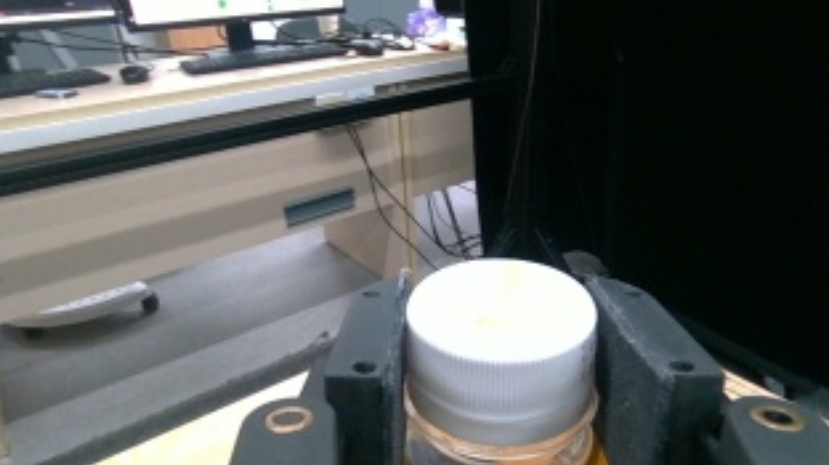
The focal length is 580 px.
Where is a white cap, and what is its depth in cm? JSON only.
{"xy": [500, 346], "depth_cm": 7.8}
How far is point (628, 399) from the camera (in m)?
0.079
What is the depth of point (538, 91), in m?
1.429
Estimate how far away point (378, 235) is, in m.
1.913
